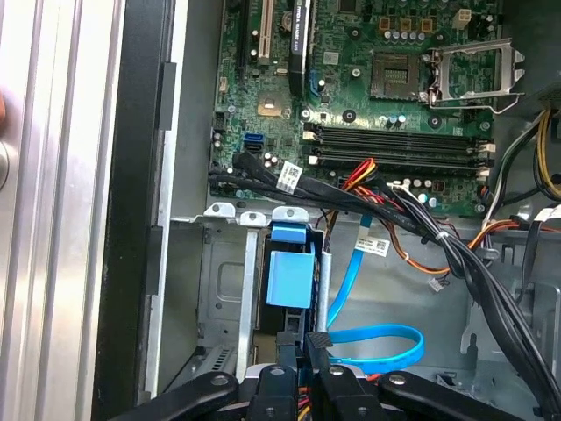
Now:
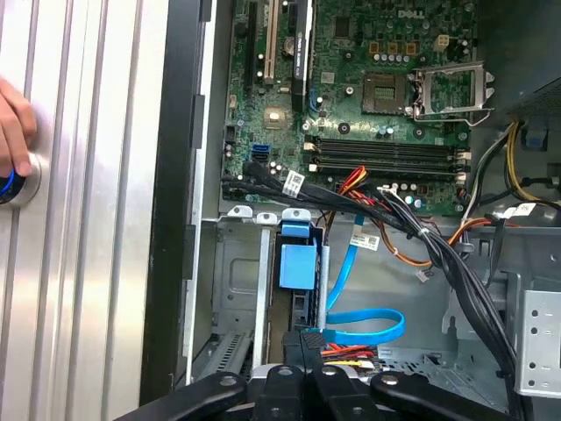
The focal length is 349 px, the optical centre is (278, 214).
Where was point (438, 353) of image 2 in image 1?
[453, 372]
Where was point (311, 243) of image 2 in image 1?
[308, 249]
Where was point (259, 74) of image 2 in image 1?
[253, 52]
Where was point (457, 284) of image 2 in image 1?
[483, 298]
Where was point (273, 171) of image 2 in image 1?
[267, 164]
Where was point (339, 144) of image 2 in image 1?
[343, 133]
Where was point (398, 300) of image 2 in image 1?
[408, 311]
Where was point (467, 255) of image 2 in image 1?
[490, 263]
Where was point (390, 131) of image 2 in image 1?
[402, 119]
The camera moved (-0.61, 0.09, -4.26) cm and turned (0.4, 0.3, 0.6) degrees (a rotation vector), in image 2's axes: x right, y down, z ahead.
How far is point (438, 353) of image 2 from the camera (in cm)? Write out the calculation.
In image 1: (453, 372)
Lens distortion: small
Corrected for the turn = (453, 372) rotated by (-0.4, -0.3, -0.6) degrees = (453, 373)
Shift in y = 373 − 353 = 20 px
Pixels from centre = 373 − 214 = 159 px
Depth = (focal length × move down − pixels from centre × move ahead) / shift = (349 × 0.09 − 159 × (-4.26)) / 20 = (31.41 − (-677.34)) / 20 = 708.75 / 20 = 35.4 cm
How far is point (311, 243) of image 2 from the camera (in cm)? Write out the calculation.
In image 1: (308, 249)
Lens distortion: small
Corrected for the turn = (308, 249) rotated by (-0.4, -0.3, -0.6) degrees = (307, 251)
Shift in y = 251 − 243 = 8 px, too small to triangulate
Estimated depth ≈ 21.9 cm
